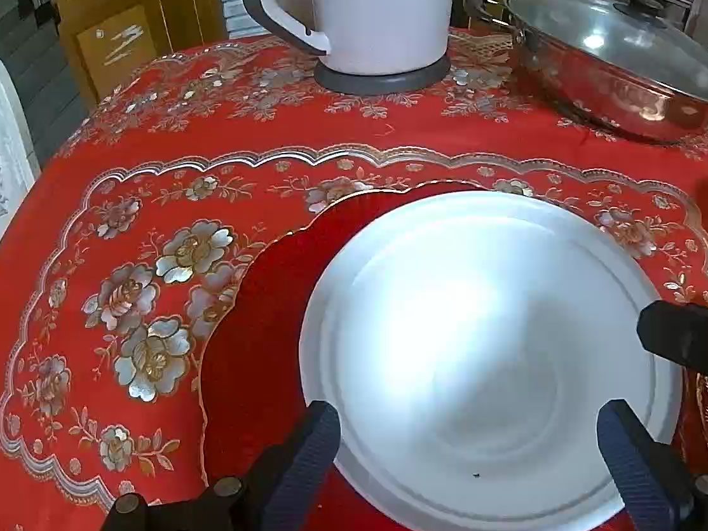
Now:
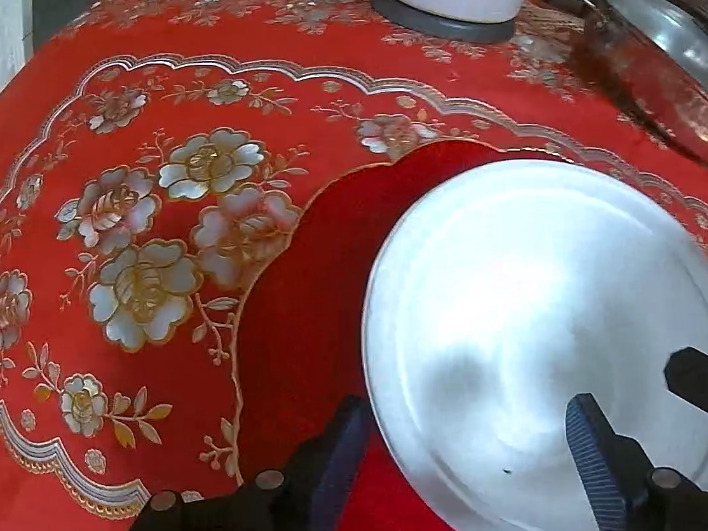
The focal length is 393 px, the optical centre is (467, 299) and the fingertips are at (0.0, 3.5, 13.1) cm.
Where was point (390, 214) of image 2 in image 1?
[315, 268]
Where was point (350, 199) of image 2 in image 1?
[281, 260]
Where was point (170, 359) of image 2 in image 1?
[176, 405]
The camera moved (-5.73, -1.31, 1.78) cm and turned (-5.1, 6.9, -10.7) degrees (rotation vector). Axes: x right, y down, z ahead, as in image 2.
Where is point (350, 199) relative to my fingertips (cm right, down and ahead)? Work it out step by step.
Match in image 1: (281, 260)
Lens distortion: too large to triangulate
Depth ≈ 13.1 cm
Right of the camera ≈ -4.1 cm
Down from the camera ≈ -3.6 cm
Offset = (right, down, depth) - fingertips = (-4.1, -3.6, 13.1) - (0.0, 3.5, 13.1) = (-4.1, -7.1, 0.0) cm
Between the fingers? no
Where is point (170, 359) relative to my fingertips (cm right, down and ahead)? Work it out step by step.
Match in image 1: (176, 405)
Lens distortion: too large to triangulate
Depth ≈ 12.7 cm
Right of the camera ≈ -12.3 cm
Down from the camera ≈ 2.5 cm
Offset = (right, down, depth) - fingertips = (-12.3, 2.5, 12.7) - (0.0, 3.5, 13.1) = (-12.3, -1.0, -0.4) cm
Between the fingers? no
